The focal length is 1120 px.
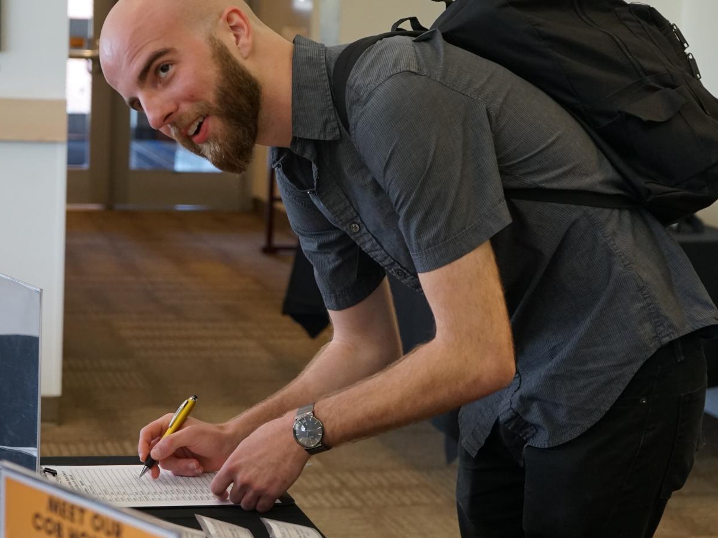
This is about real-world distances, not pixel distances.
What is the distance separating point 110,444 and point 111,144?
5916 mm

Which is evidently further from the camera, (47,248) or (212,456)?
(47,248)

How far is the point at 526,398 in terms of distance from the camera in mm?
1556

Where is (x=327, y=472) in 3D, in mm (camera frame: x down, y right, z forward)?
(679, -106, 3735)

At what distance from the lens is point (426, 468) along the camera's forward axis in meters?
3.84

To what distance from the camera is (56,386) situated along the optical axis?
405 cm

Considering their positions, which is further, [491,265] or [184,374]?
[184,374]

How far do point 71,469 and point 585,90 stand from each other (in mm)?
853

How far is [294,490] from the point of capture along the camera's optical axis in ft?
11.6

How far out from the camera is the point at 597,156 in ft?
4.94

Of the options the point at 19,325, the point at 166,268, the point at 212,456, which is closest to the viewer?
the point at 19,325

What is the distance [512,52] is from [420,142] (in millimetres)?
282

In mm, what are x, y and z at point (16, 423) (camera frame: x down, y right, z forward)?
(180, -398, 1289)

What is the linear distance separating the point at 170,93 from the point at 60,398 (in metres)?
2.91

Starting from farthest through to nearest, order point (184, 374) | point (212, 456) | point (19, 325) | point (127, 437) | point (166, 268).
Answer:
point (166, 268)
point (184, 374)
point (127, 437)
point (212, 456)
point (19, 325)

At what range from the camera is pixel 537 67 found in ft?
4.91

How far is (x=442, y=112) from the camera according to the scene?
1327mm

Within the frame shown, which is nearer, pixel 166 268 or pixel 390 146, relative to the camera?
pixel 390 146

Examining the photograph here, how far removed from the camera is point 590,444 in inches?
59.3

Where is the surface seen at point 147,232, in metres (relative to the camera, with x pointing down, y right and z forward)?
(-0.28, -1.62, 8.52)

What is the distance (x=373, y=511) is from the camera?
134 inches

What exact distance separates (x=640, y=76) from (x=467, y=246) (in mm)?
389

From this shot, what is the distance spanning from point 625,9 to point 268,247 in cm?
640
